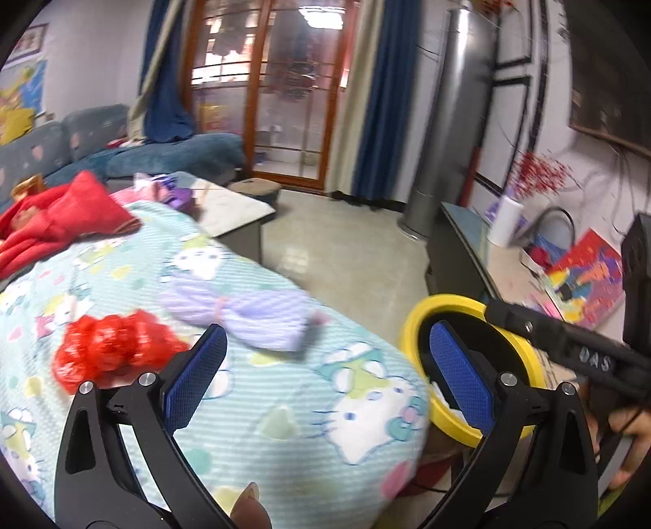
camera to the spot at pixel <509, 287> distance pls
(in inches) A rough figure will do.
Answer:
24 inches
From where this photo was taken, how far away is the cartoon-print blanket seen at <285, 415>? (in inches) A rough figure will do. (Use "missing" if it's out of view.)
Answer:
7 inches
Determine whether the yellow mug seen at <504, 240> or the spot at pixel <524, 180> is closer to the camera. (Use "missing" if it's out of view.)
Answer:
missing
